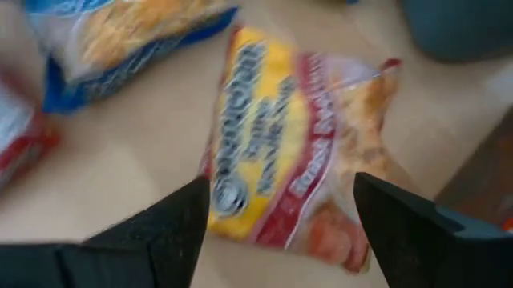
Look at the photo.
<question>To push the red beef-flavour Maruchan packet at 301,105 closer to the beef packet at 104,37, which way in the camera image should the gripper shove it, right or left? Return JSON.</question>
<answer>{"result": "left"}</answer>
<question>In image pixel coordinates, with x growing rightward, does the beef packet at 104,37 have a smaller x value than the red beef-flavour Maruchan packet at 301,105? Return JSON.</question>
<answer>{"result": "yes"}</answer>
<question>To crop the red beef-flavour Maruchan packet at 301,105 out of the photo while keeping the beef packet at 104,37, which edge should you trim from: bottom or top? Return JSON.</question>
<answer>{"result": "bottom"}</answer>
